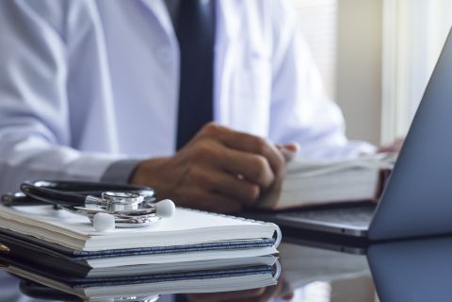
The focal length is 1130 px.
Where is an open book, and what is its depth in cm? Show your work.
Location: (330, 181)
Opposite edges: (263, 196), (391, 169)
Span in the image = √((391 - 263)² + (196 - 169)²) = 131 px
Actual span ≈ 12.0 cm
Distance = focal length · actual span / span in the image = 1130 · 12.0 / 131 = 103.5 cm
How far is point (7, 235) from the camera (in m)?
0.845
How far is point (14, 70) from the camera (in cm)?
139.7
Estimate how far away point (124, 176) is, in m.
1.204
